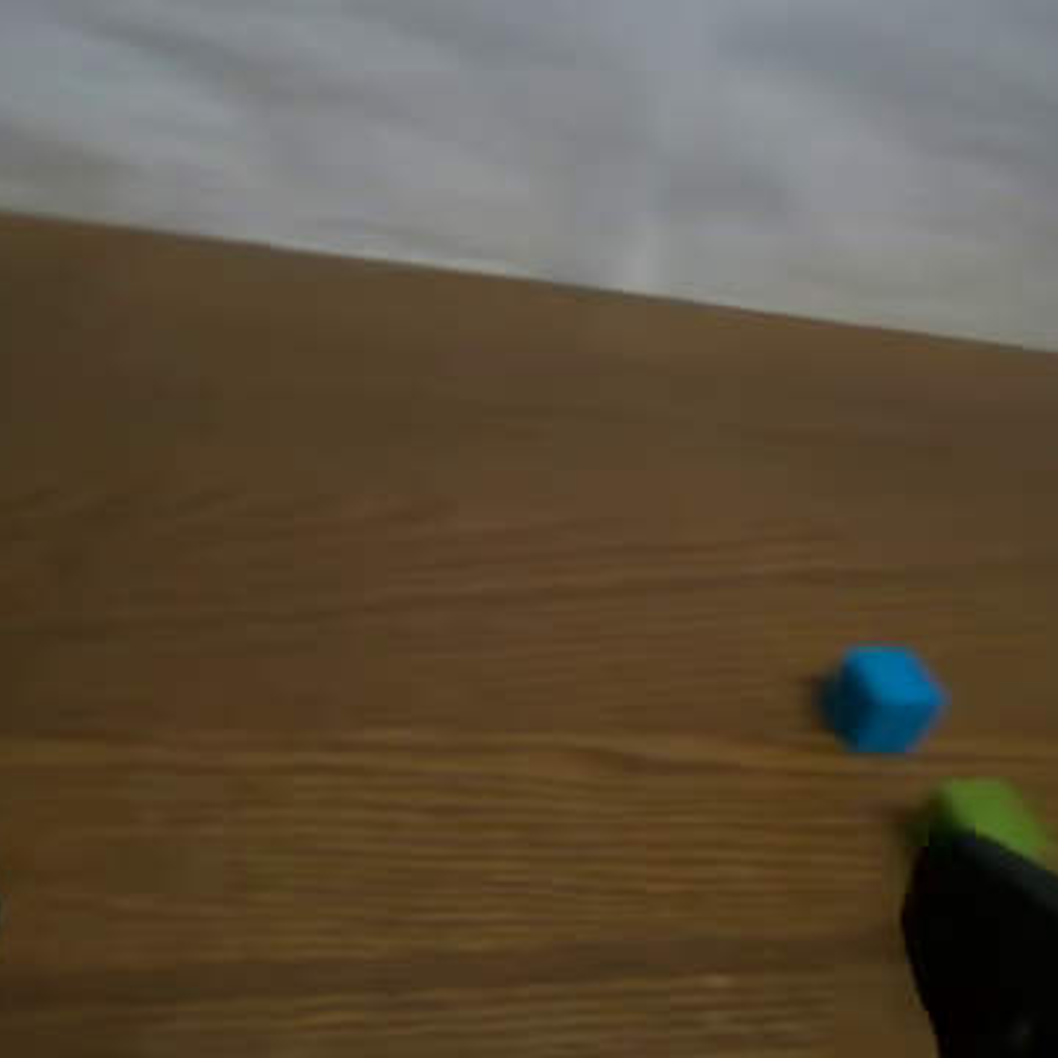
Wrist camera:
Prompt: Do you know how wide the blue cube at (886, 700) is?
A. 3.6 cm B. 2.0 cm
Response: A. 3.6 cm

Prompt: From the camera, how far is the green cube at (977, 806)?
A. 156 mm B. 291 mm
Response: B. 291 mm

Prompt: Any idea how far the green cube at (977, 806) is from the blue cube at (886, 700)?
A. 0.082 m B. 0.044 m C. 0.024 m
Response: B. 0.044 m

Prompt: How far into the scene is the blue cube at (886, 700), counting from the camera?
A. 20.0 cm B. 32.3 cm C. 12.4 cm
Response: B. 32.3 cm

